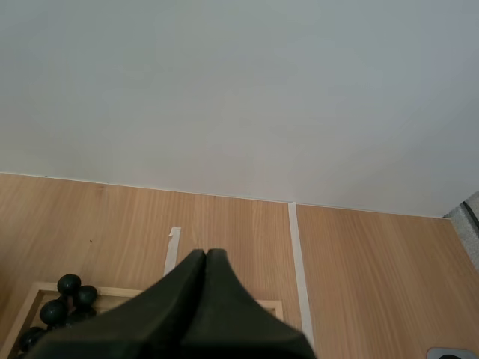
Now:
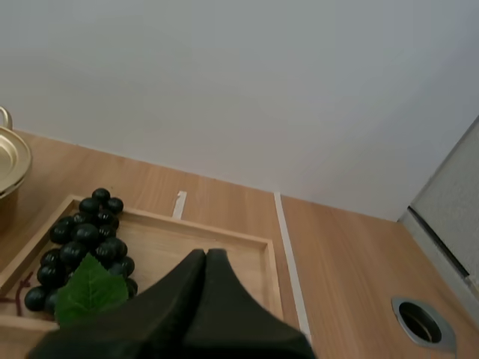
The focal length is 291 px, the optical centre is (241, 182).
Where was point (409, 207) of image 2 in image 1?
[462, 203]
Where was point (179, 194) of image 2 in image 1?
[172, 232]
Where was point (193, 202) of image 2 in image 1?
[188, 242]
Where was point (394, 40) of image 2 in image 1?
out of view
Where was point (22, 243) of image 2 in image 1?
out of view
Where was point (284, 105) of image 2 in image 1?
[292, 116]
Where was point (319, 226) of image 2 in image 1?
[343, 249]
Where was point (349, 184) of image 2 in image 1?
[383, 188]
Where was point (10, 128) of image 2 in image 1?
out of view
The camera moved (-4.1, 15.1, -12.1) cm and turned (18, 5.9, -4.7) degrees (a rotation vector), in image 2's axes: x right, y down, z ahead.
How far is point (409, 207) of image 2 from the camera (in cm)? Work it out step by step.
In image 1: (462, 203)
Lens distortion: small
Without the rotation = (462, 203) rotated by (-18, -5.9, 4.7) degrees = (427, 313)
Disparity in y = 313 - 207 = 106 px
Pixels from centre = 313 - 182 = 131 px
Depth = (focal length * move down - pixels from centre * move ahead) / disparity = (291 * 15.1 - 131 * (-12.1)) / 106 = (4394.1 - (-1585.1)) / 106 = 5979.2 / 106 = 56.4 cm
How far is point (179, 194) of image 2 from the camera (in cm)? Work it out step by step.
In image 1: (172, 232)
Lens distortion: small
Without the rotation = (172, 232) rotated by (-18, -5.9, 4.7) degrees = (121, 330)
Disparity in y = 330 - 194 = 136 px
Pixels from centre = 330 - 182 = 148 px
Depth = (focal length * move down - pixels from centre * move ahead) / disparity = (291 * 15.1 - 148 * (-12.1)) / 136 = (4394.1 - (-1790.8)) / 136 = 6184.9 / 136 = 45.5 cm
